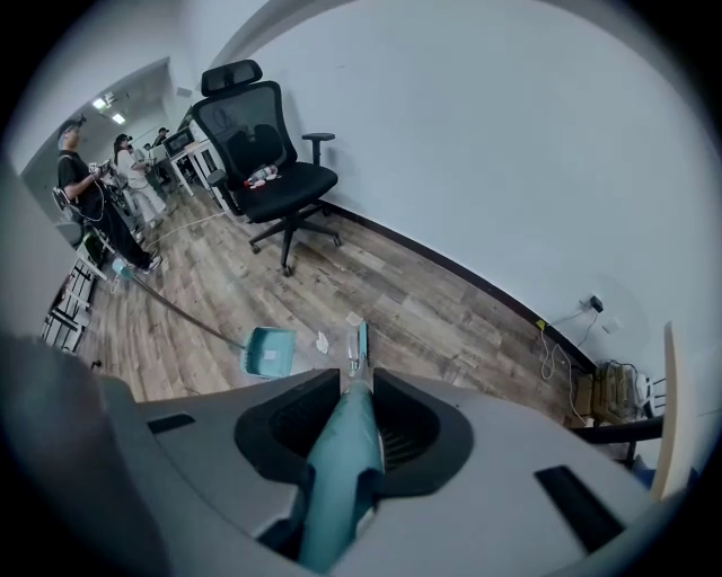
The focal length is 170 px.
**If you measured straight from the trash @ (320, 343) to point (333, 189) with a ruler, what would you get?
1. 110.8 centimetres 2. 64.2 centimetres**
1

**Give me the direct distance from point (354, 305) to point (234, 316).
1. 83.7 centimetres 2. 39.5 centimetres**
1

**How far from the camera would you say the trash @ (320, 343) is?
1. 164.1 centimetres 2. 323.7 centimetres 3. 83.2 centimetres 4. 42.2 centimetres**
3

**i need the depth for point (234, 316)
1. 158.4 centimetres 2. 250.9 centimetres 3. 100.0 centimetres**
3

